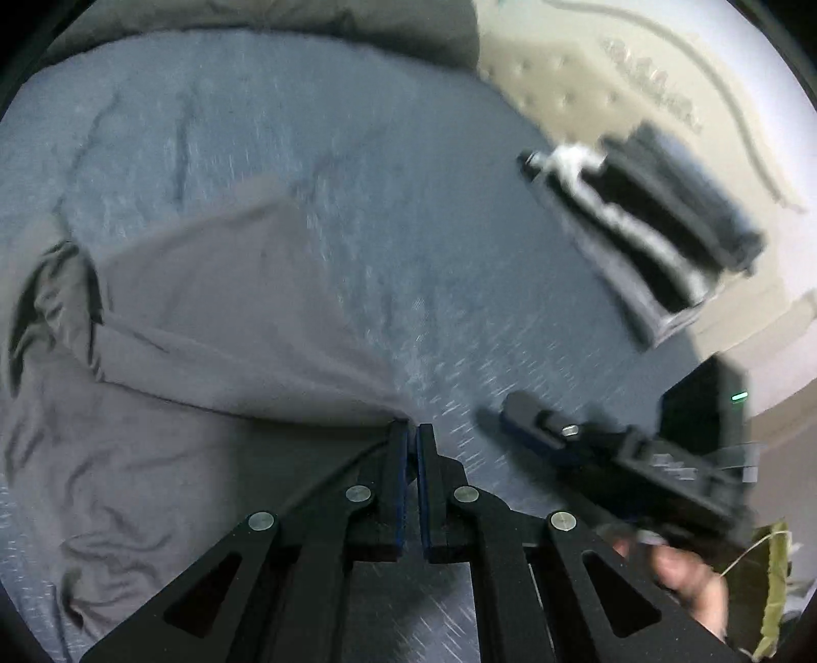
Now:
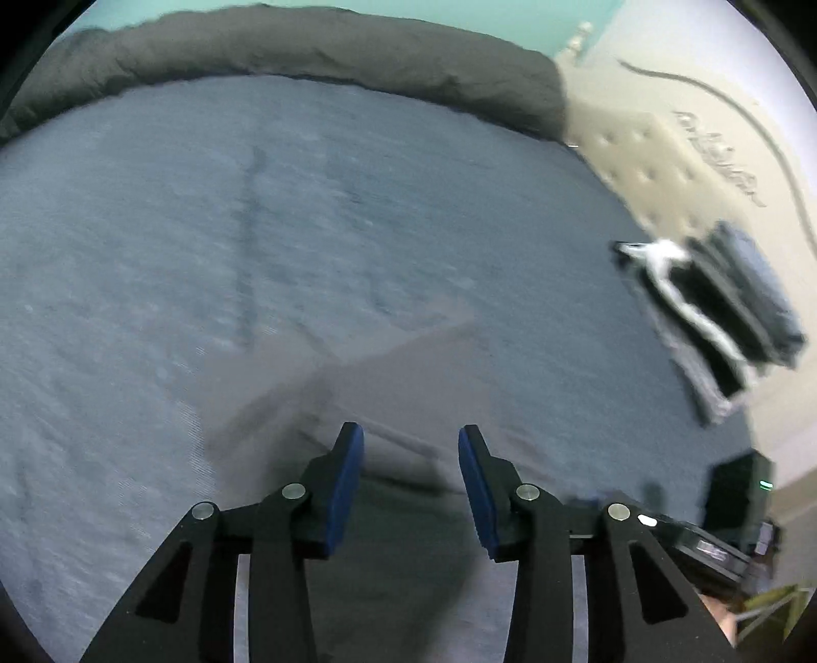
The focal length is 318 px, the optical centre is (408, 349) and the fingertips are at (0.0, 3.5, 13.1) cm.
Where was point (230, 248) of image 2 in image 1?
[58, 181]
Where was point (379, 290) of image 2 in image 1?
[181, 185]
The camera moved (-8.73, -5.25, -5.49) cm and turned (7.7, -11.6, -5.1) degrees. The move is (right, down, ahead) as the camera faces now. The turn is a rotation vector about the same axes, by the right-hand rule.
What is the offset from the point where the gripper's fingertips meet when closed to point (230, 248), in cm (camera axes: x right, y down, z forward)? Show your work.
In image 1: (58, 181)
Lens distortion: too large to triangulate
Depth by eye ≈ 22.0 cm
Right of the camera ≈ -14.6 cm
Down from the camera ≈ -8.3 cm
Offset = (right, down, depth) - fingertips = (-14.6, -8.3, 22.0) - (0.0, 3.5, 13.1) = (-14.6, -11.8, 8.9) cm
Would the fingertips close on that exact spot? no
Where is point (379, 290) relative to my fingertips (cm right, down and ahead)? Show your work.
In image 1: (181, 185)
Lens distortion: too large to triangulate
Depth by eye ≈ 25.4 cm
Right of the camera = (x - centre x) * depth / focal length = (379 - 408) * 25.4 / 318 = -2.3 cm
Down from the camera = (y - centre y) * depth / focal length = (290 - 349) * 25.4 / 318 = -4.7 cm
Offset = (right, down, depth) - fingertips = (-2.3, -4.7, 25.4) - (0.0, 3.5, 13.1) = (-2.3, -8.2, 12.3) cm
Would the fingertips close on that exact spot? no
